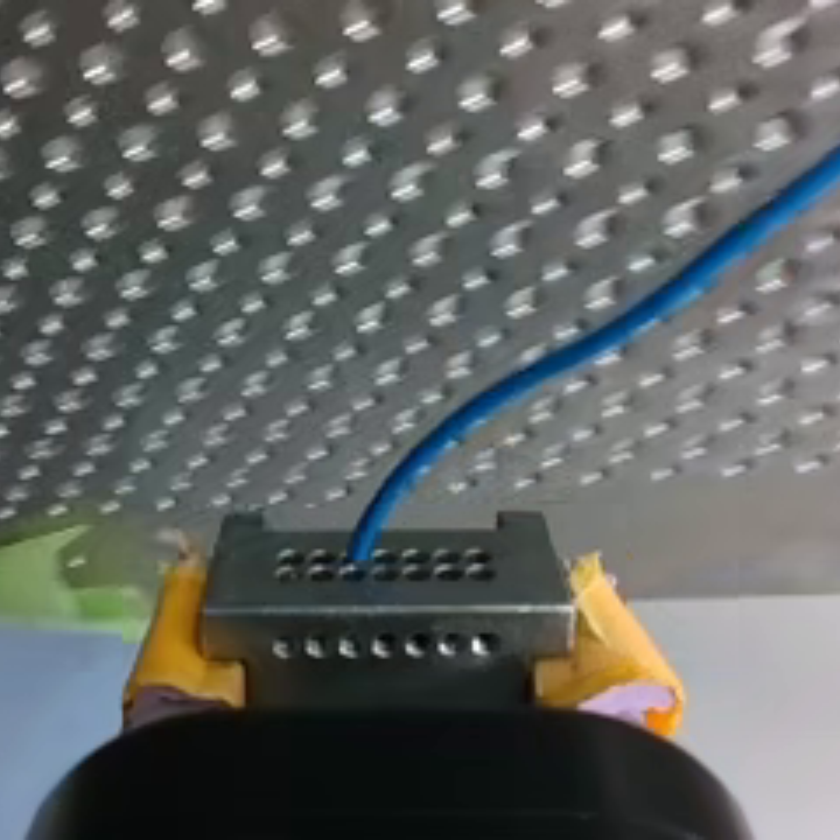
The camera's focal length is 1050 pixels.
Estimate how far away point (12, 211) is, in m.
0.267
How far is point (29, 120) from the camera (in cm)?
24.6
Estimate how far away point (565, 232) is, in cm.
25.1
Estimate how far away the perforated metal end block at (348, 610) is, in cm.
11.4
